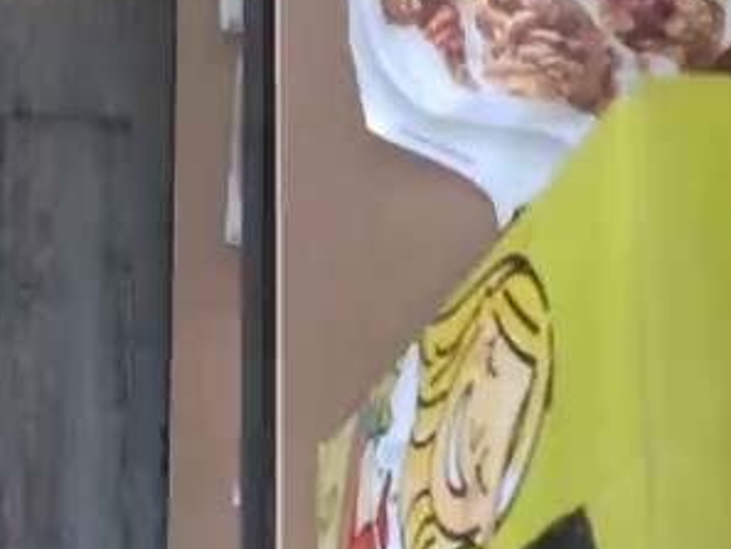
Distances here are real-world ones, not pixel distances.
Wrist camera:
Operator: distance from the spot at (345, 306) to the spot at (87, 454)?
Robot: approximately 74.5 cm
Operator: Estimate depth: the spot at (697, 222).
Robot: approximately 13.9 cm
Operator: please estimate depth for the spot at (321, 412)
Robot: approximately 28.7 cm
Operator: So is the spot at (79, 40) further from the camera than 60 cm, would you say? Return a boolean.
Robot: true
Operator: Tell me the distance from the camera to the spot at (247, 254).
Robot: approximately 34.7 cm
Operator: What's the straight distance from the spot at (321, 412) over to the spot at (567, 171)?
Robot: approximately 13.8 cm
